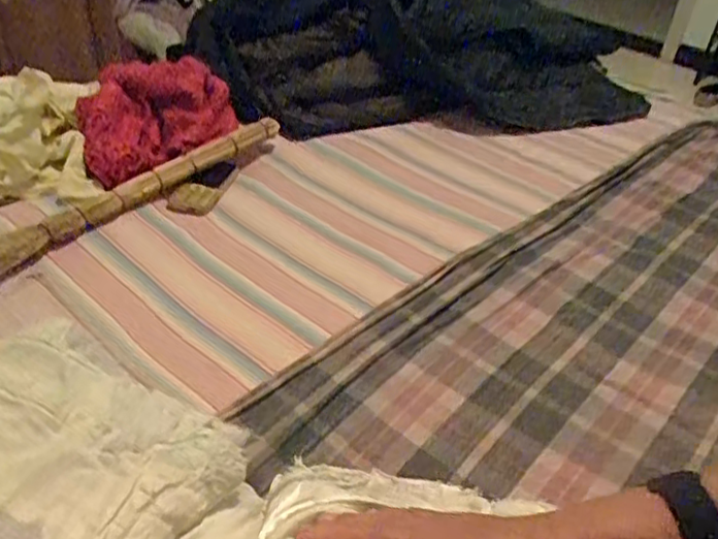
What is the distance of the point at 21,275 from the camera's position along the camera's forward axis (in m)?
0.754

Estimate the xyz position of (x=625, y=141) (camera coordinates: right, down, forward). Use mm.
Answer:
(476, -227, 1176)

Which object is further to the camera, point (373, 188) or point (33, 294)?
point (373, 188)

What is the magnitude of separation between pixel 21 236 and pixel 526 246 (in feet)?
2.063

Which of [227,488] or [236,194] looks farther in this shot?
[236,194]

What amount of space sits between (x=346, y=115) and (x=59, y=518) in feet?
3.458

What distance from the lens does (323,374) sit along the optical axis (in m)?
0.675

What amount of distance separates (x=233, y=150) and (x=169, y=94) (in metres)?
0.125

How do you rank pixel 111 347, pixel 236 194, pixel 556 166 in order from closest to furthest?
pixel 111 347 → pixel 236 194 → pixel 556 166

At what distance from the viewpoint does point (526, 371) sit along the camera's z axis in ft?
2.335

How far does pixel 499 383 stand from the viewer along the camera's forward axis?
2.239 feet

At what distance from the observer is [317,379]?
26.32 inches

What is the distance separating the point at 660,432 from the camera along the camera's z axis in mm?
652

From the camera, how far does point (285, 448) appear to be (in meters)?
0.609

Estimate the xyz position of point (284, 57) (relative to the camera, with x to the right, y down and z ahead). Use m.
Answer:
(-0.136, -0.387, 1.202)

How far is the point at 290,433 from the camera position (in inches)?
24.46

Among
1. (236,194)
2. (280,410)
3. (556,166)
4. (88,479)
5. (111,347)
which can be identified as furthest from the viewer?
(556,166)

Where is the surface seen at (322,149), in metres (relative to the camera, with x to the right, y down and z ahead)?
(-0.057, -0.186, 1.017)

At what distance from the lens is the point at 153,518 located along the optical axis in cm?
41.9

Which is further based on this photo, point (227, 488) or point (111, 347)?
point (111, 347)

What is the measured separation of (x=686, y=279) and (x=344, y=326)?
0.497 meters

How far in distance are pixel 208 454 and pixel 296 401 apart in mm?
190

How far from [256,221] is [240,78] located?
39.3cm
